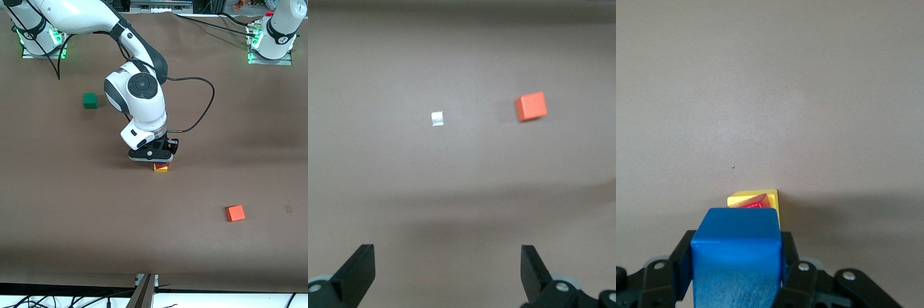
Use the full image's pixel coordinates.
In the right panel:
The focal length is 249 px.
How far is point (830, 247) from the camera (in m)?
0.284
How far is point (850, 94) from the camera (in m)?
0.285
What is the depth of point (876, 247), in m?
0.278
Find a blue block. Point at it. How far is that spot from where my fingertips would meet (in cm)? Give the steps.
Where the fingertips would meet: at (740, 245), depth: about 16.4 cm
Blue block: at (736, 257), depth: about 12.5 cm
Ahead = object depth - fingertip depth = 12.5 - 16.4 = -3.9 cm
Right of the fingertips: about 0.0 cm
Down from the fingertips: about -0.8 cm
Distance = sqrt(ahead^2 + right^2 + down^2) = sqrt((-3.9)^2 + 0.0^2 + (-0.8)^2) = 4.0 cm
